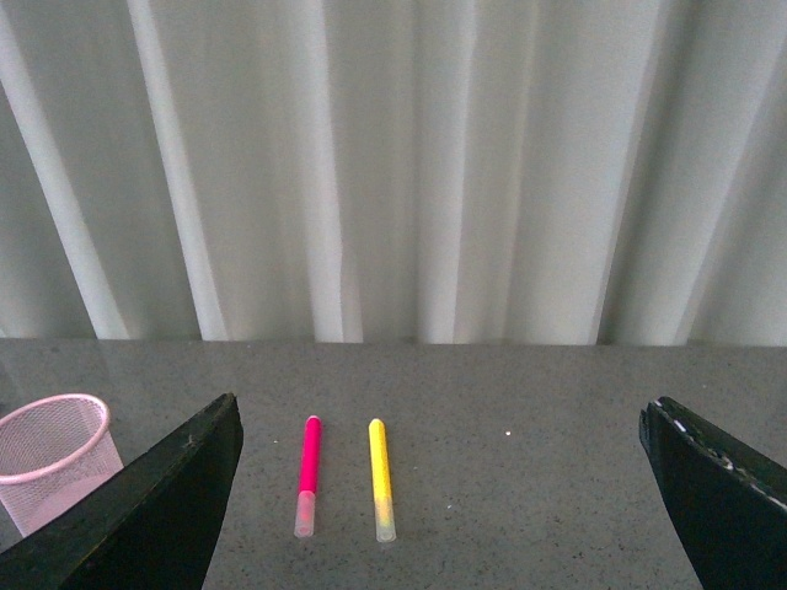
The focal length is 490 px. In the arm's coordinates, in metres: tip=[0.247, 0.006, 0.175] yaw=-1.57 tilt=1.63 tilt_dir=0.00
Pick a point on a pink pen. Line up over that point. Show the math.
Pink pen: at (306, 472)
Going straight down, the gripper lands: below the image
Error right in the image ≈ -0.097 m
Error up in the image ≈ 0.250 m
Image right, in the arm's axes = (cos(yaw), sin(yaw)) = (cos(-1.57), sin(-1.57)) = (0.001, -1.000)
Image up, in the arm's axes = (-sin(yaw), cos(yaw)) = (1.000, 0.001)
Move = error right × image right + error up × image up = -0.097 × (0.001, -1.000) + 0.250 × (1.000, 0.001) = (0.250, 0.097) m
Goal = tip + move = (0.247, 0.006) + (0.250, 0.097) = (0.497, 0.103) m
Length of the move = √(0.250² + 0.097²) = 0.268 m
Lined up before the move (within 0.02 m)? 0.268 ≥ 0.02, so no
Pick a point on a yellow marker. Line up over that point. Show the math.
Yellow marker: at (384, 477)
Going straight down, the gripper lands: below the image
Error right in the image ≈ -0.026 m
Error up in the image ≈ 0.244 m
Image right, in the arm's axes = (cos(yaw), sin(yaw)) = (cos(-1.57), sin(-1.57)) = (0.001, -1.000)
Image up, in the arm's axes = (-sin(yaw), cos(yaw)) = (1.000, 0.001)
Move = error right × image right + error up × image up = -0.026 × (0.001, -1.000) + 0.244 × (1.000, 0.001) = (0.244, 0.026) m
Goal = tip + move = (0.247, 0.006) + (0.244, 0.026) = (0.491, 0.032) m
Length of the move = √(0.244² + 0.026²) = 0.245 m
Lined up before the move (within 0.02 m)? 0.245 ≥ 0.02, so no
